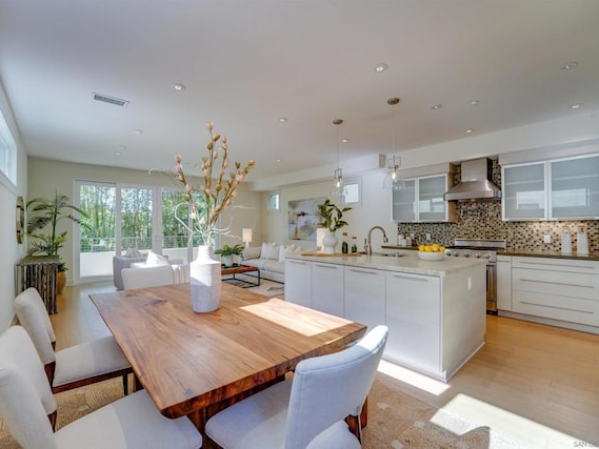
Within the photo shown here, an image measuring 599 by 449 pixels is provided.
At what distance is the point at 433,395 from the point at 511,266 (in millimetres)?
2810

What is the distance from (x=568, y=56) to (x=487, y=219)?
284 centimetres

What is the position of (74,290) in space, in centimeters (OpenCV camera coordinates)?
(-444, 131, 558)

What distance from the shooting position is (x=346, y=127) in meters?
4.13

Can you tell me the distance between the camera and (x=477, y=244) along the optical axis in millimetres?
4885

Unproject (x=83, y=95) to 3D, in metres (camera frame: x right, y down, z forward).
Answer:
(-2.28, -1.36, 2.99)

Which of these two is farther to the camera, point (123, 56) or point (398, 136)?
point (398, 136)

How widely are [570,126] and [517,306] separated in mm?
2393

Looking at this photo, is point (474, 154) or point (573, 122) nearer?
point (573, 122)

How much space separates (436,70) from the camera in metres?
2.67

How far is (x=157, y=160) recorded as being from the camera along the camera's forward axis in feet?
19.6

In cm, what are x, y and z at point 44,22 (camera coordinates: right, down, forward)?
(-175, -139, 194)

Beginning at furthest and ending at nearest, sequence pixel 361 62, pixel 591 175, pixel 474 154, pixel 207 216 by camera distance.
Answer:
pixel 474 154
pixel 591 175
pixel 361 62
pixel 207 216

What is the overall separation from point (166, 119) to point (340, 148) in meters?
2.87

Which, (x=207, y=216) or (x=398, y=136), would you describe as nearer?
(x=207, y=216)

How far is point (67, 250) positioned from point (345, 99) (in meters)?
6.50

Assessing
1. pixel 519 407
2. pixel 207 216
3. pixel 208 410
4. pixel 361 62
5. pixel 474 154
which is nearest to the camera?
pixel 208 410

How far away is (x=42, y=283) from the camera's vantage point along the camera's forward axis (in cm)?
402

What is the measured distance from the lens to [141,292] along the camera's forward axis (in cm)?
213

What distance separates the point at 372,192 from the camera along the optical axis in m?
6.31

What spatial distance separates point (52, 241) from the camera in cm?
500

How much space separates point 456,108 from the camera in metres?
3.49

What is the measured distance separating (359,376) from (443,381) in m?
1.92
